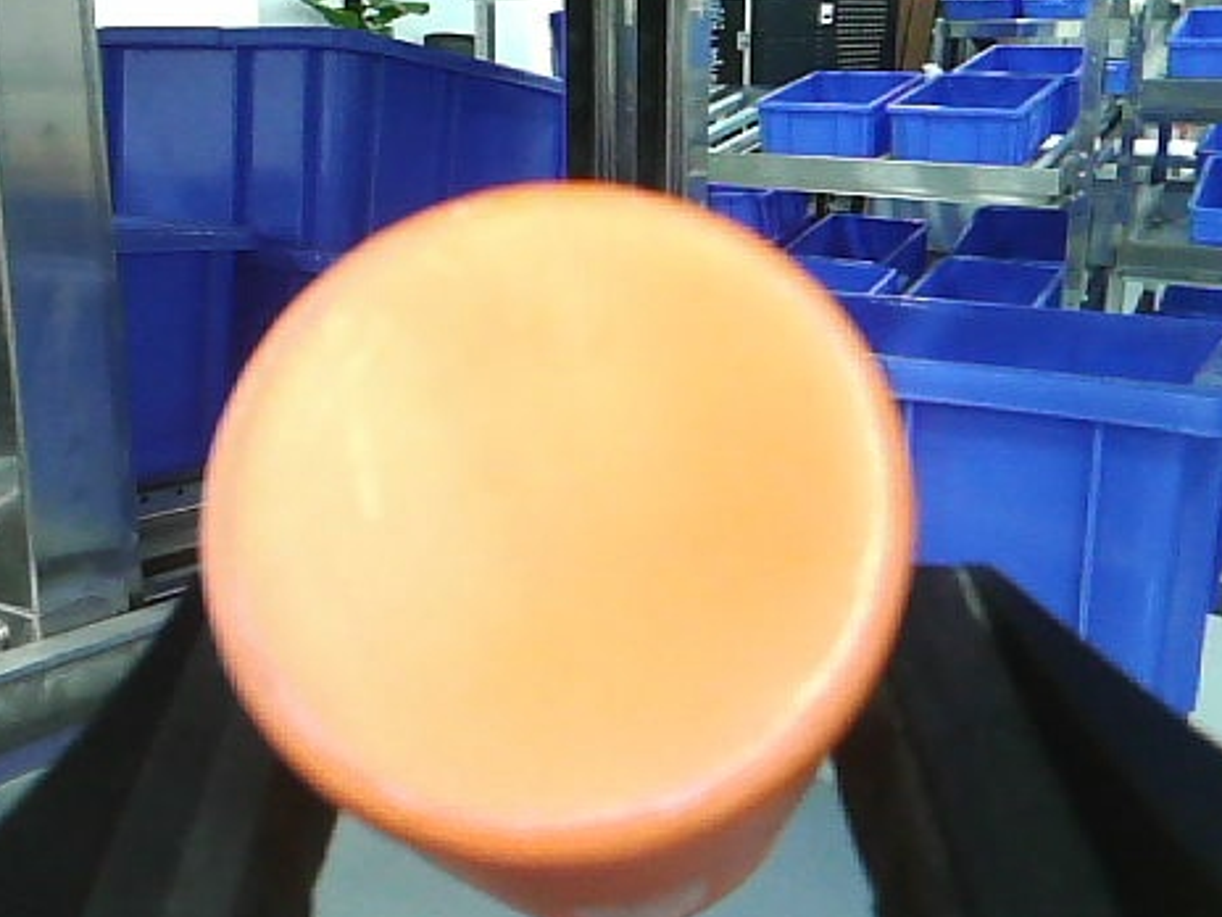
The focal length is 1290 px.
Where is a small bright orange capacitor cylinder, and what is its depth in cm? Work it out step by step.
Location: (559, 536)
Edge pixels: (260, 352), (860, 704)
Span in pixels = sqrt((860 - 260)^2 + (704 - 352)^2) = 696 px
True span: about 4.4 cm
Distance = focal length * true span / span in pixels = 1290 * 4.4 / 696 = 8.2 cm
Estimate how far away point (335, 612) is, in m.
0.078
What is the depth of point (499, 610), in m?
0.078
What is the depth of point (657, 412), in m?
0.082
